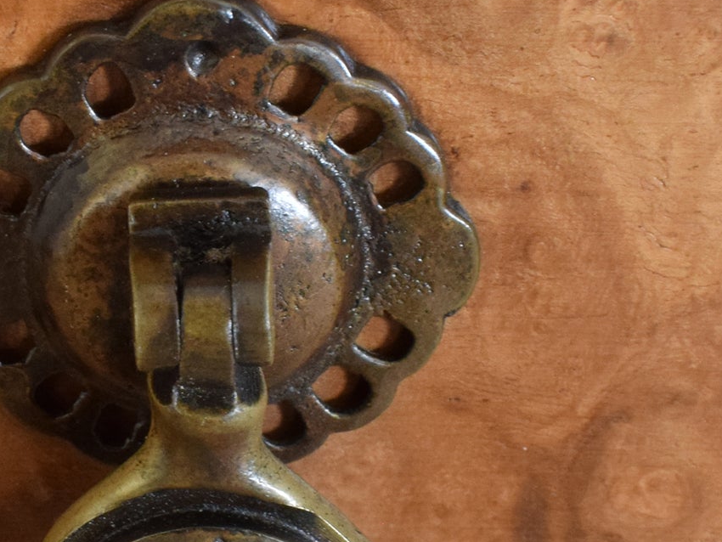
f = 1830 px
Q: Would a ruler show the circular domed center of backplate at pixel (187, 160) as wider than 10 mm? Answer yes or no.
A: yes
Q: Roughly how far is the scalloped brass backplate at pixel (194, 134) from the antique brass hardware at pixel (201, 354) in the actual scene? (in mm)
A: 19 mm
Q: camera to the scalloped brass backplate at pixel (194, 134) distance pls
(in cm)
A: 14.4 cm
